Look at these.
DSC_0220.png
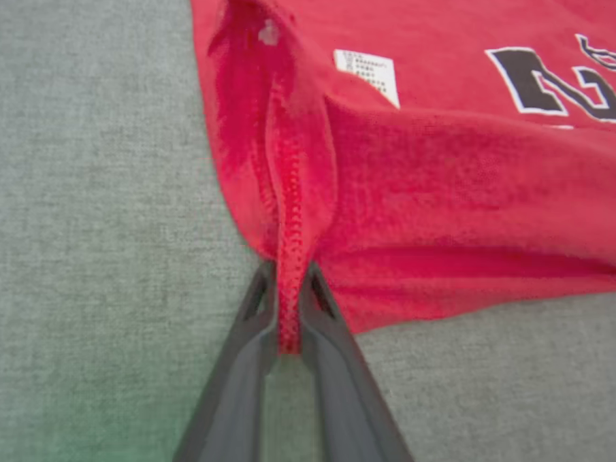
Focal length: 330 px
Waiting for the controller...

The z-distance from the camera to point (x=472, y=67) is 163 mm.
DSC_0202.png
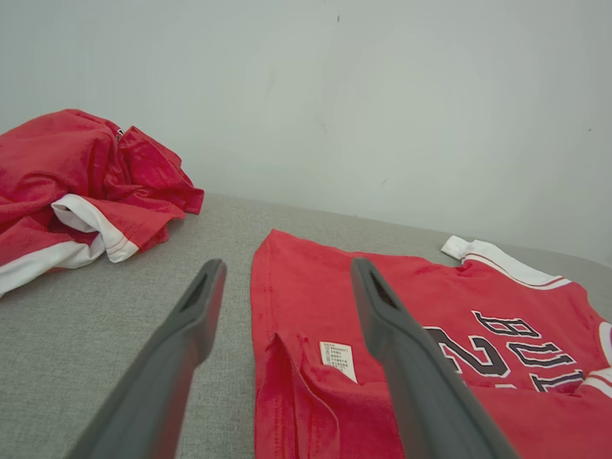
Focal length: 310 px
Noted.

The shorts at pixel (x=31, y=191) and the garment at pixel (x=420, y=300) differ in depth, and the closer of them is the shorts.
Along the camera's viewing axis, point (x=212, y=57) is 509 mm out.
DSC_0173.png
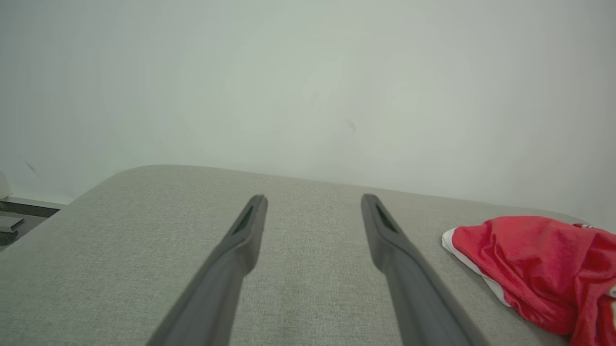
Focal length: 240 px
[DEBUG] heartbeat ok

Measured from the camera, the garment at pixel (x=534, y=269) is 230 mm away.
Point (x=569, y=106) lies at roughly 607 mm from the camera.
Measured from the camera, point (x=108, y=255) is 231 mm away.
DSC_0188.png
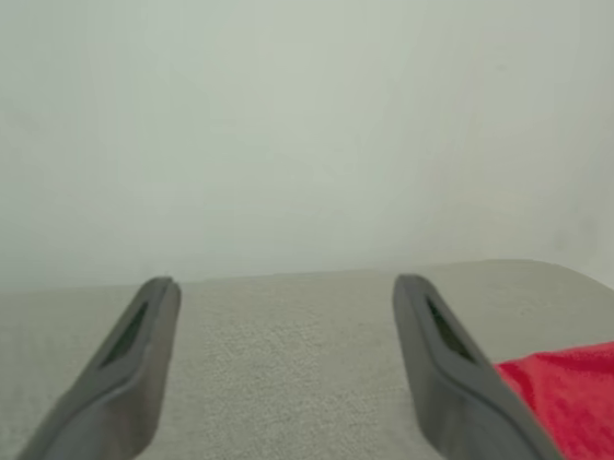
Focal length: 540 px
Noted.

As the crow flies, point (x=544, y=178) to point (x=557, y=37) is 221 mm.
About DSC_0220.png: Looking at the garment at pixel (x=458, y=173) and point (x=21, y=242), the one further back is the garment at pixel (x=458, y=173).
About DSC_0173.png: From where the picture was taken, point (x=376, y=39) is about 531 mm away.
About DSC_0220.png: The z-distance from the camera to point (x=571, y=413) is 104 mm.
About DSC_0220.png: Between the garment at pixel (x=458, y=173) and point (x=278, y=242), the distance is 65 mm.
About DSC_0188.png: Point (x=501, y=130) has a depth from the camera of 800 mm.
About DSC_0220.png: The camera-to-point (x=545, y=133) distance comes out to 124 mm.
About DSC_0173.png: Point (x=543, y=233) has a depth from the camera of 244 mm.
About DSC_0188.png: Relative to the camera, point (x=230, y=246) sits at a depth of 649 mm.
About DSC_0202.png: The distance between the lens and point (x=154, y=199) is 306 mm.
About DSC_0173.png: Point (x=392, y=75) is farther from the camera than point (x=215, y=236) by 296 mm.
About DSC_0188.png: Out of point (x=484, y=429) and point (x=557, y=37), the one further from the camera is point (x=557, y=37).
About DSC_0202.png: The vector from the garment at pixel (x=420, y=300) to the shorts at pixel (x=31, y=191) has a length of 343 mm.
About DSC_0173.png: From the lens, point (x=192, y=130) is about 602 mm away.
